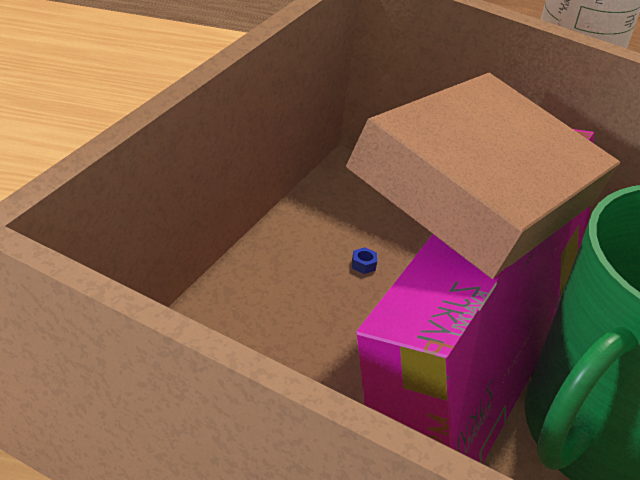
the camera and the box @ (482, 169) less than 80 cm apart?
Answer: Yes
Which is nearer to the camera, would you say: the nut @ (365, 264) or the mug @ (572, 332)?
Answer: mug
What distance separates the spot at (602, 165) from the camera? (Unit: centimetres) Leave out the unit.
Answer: 44.4
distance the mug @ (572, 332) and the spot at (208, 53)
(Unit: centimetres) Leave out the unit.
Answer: 37.9
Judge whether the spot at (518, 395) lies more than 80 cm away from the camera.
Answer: No
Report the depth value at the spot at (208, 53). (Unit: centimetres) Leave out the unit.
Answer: 68.6
